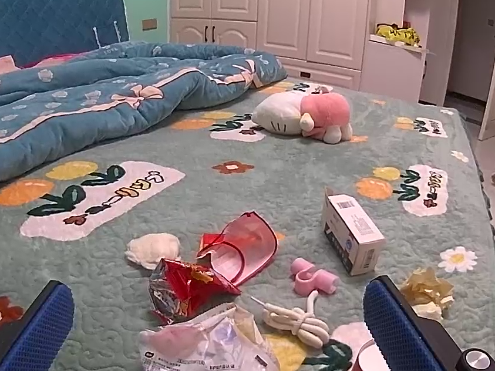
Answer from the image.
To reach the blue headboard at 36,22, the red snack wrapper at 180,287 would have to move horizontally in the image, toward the left.
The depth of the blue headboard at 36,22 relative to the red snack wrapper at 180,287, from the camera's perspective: farther.
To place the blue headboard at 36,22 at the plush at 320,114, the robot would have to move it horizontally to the right in the image.
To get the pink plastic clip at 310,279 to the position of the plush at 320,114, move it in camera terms 154 mm right, 311 mm up and 466 mm forward.
